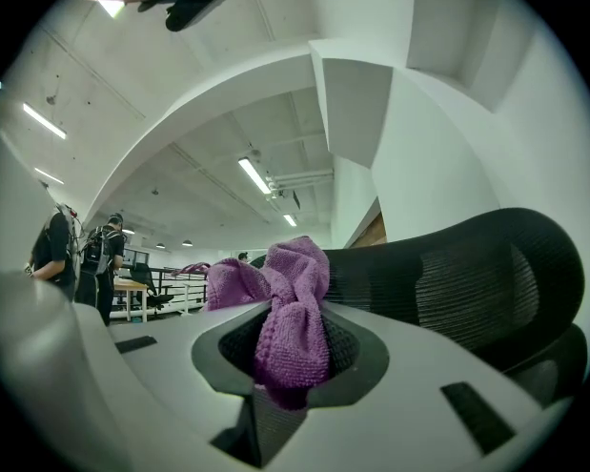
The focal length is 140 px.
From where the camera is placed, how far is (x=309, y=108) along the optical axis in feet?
5.174

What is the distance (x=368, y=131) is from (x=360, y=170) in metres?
0.541

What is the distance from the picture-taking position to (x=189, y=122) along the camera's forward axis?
2.625 ft

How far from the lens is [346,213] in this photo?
66.93 inches

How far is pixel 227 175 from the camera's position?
9.976 feet

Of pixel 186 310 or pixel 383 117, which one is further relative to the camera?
pixel 186 310

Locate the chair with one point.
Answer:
(469, 277)

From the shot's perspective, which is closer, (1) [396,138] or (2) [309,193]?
(1) [396,138]

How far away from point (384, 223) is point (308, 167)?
2649 millimetres

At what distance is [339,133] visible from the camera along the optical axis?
48.5cm

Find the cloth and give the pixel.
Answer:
[292,325]

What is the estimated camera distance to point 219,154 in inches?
95.93

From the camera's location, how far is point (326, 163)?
2627 millimetres

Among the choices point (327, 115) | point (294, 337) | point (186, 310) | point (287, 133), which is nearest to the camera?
point (294, 337)

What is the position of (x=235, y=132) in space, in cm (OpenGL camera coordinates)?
(-98.3, 171.8, -196.4)

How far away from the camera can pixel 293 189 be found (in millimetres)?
3304

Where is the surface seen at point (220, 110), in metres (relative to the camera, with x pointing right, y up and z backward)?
(-0.541, 0.909, -0.764)

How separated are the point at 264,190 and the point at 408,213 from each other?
3120 mm

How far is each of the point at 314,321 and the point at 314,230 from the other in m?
5.155
